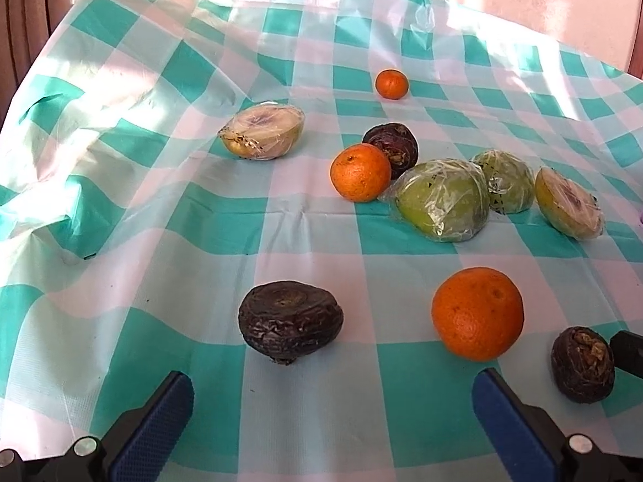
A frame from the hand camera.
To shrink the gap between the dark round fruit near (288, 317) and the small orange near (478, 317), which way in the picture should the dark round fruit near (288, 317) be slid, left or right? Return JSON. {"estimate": "right"}
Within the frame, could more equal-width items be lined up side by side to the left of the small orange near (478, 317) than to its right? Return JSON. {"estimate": "yes"}
